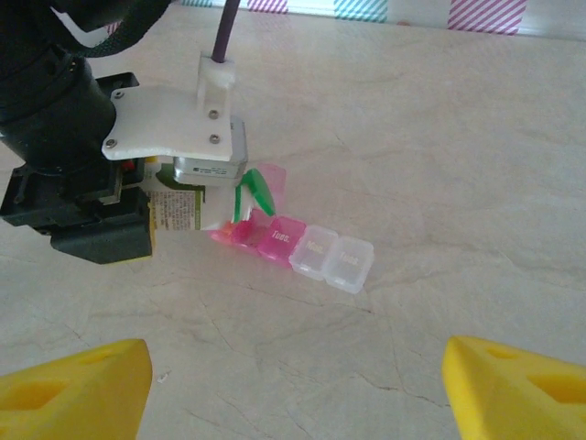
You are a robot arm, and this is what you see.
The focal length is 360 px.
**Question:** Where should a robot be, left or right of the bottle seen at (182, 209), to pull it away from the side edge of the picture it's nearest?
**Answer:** right

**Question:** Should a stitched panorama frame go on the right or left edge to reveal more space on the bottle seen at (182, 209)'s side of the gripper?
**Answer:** left

